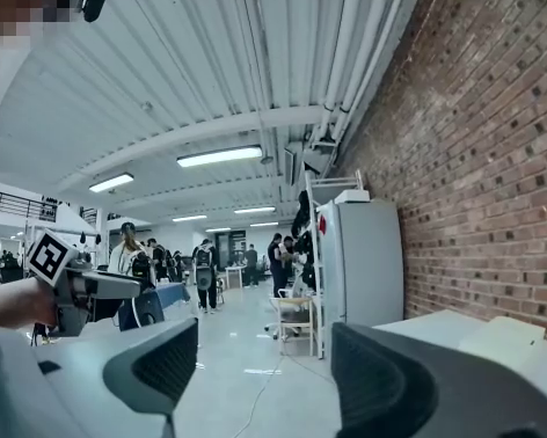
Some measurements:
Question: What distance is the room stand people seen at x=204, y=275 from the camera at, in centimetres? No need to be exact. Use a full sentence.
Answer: The room stand people seen at x=204, y=275 sits 313 centimetres from the camera.

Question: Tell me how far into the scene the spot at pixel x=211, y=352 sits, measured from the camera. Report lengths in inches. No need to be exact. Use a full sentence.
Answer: Along the camera's viewing axis, the spot at pixel x=211, y=352 is 64 inches out.

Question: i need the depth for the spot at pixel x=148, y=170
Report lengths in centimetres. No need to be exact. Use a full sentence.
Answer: The camera is separated from the spot at pixel x=148, y=170 by 290 centimetres.

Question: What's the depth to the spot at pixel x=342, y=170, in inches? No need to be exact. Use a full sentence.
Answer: From where the picture was taken, the spot at pixel x=342, y=170 is about 103 inches away.

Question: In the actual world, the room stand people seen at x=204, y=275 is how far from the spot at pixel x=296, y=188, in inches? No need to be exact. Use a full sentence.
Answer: The spot at pixel x=296, y=188 lies at a distance from the room stand people seen at x=204, y=275 of about 110 inches.

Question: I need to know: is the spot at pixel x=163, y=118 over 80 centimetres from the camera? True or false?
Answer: True.

